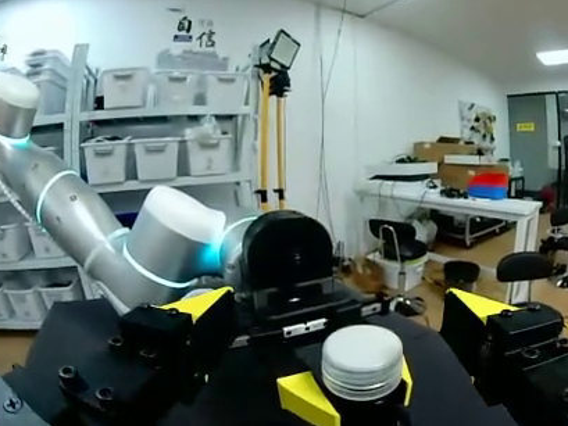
What distance is the spot at pixel [357, 14] from the camera at? A rough figure will do.
Answer:
Around 8ft
The spot at pixel [464, 92] is it farther from camera than the spot at pixel [290, 113]? Reply YES or NO.
Answer:
YES
Distance from camera to the spot at pixel [433, 140] minus distance to the cap at [363, 362]: what is it? A rough figure will do.
Answer:
Around 10ft
What distance is the spot at pixel [159, 29] from the camera at? A rough figure will do.
Answer:
Around 6ft
Would you say the spot at pixel [156, 95] sits under 11ft away from the camera? Reply YES or NO.
Answer:
YES
Compute the depth of the spot at pixel [453, 64] in camera coordinates. A rough figure will do.
Answer:
Around 10ft
How far is the spot at pixel [159, 29] located from the cap at [363, 362]? A rough figure will do.
Answer:
Around 8ft
